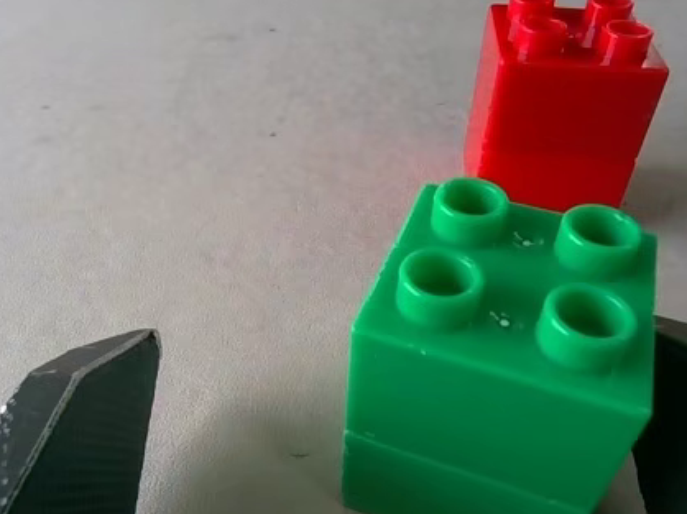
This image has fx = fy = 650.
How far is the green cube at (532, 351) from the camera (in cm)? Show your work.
Physical size ≈ 3.2 cm
Opposite edges: (352, 343), (654, 358)
Size in pixels = √((654 − 352)² + (358 − 343)²) = 302 px
Depth = focal length × physical size ÷ size in pixels = 650 × 3.2 ÷ 302 = 6.9 cm
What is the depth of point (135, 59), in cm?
21.0
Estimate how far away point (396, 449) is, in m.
0.080
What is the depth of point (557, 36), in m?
0.117
